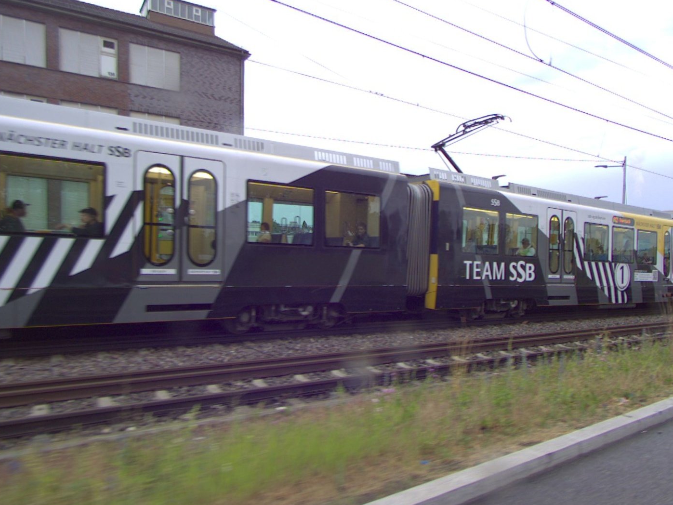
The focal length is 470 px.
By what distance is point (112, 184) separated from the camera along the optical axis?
7.51 metres

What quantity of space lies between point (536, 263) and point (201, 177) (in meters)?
9.43

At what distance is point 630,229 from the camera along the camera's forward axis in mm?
16923

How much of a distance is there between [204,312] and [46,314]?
2.44 m

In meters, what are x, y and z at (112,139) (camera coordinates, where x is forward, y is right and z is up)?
(7.55, -3.60, 1.74)

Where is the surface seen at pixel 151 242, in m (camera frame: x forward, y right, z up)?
(10.23, -4.05, 0.21)

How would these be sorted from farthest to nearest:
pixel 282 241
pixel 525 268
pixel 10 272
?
pixel 525 268 > pixel 282 241 > pixel 10 272

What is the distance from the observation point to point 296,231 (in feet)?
33.3

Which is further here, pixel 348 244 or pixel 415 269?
pixel 415 269

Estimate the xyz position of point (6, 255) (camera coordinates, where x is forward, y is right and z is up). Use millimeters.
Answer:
(6712, -4773, -38)

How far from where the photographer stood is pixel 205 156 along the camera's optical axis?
836 centimetres

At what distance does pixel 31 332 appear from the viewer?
8.59 m

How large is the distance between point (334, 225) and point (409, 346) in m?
4.34

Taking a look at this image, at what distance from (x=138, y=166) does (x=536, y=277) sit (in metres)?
10.9

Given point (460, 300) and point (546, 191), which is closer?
point (460, 300)

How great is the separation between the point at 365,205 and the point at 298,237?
312 centimetres

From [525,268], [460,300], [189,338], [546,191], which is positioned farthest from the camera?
[546,191]

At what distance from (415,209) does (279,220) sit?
3.22 m

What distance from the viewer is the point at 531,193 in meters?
14.1

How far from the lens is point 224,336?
356 inches

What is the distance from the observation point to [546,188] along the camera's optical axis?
14.5 m

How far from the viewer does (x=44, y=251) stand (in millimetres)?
6967

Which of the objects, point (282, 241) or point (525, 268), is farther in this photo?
point (525, 268)
